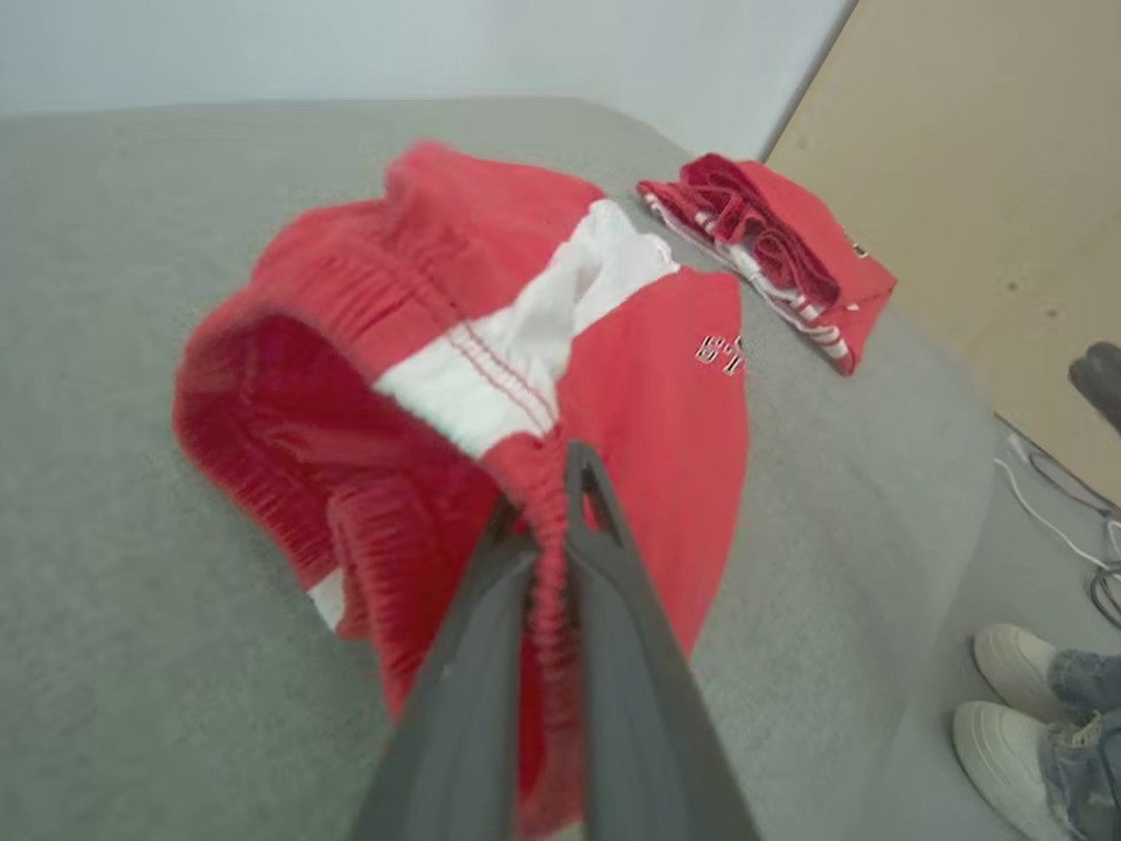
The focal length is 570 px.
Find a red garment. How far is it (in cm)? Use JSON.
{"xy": [735, 206], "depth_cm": 35.5}
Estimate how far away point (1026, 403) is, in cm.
108.2
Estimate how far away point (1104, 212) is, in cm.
89.8
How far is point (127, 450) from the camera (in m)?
0.156
